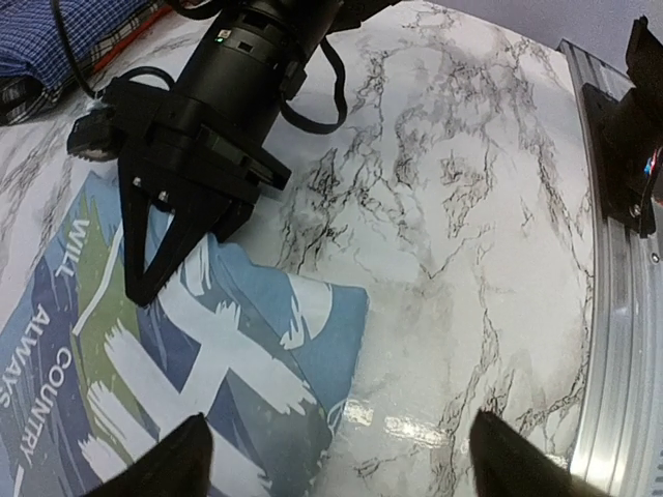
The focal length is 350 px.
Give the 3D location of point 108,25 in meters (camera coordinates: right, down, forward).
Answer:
(-0.216, -0.216, 0.230)

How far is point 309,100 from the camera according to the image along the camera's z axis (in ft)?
0.85

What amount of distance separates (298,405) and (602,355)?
205mm

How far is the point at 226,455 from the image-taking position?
135mm

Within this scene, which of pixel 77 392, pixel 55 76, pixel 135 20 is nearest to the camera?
pixel 77 392

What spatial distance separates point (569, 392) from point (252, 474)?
0.629ft

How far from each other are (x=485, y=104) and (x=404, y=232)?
161mm

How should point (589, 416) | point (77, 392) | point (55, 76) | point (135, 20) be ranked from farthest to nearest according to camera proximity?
point (135, 20)
point (55, 76)
point (589, 416)
point (77, 392)

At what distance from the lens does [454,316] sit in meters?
0.20

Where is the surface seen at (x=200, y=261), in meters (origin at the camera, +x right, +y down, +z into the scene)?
(-0.064, 0.003, 0.154)

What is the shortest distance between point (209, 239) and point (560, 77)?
40.6cm

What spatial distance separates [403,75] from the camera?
0.916ft

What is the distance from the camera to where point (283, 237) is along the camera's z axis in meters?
0.21

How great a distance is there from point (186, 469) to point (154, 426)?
8.3 cm

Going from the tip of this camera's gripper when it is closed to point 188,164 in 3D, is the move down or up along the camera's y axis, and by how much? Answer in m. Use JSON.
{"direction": "up", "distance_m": 0.088}

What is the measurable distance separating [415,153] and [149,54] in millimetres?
287

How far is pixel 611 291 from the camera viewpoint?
0.21 meters

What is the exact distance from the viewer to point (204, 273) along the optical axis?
0.508ft

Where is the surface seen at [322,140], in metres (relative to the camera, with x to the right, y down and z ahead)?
(-0.011, -0.083, 0.241)

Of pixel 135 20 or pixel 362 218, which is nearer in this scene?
pixel 362 218

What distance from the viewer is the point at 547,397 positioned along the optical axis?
0.580ft

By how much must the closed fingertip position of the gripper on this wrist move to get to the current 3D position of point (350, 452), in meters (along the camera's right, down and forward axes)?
(0.006, 0.050, 0.069)

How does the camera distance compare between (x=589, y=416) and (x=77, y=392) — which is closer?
(x=77, y=392)

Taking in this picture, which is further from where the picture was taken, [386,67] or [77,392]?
[386,67]

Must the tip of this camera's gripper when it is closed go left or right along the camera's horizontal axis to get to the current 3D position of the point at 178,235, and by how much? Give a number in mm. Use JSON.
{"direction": "left", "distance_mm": 72}

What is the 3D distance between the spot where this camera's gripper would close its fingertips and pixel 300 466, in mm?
66

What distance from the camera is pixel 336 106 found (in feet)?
0.84
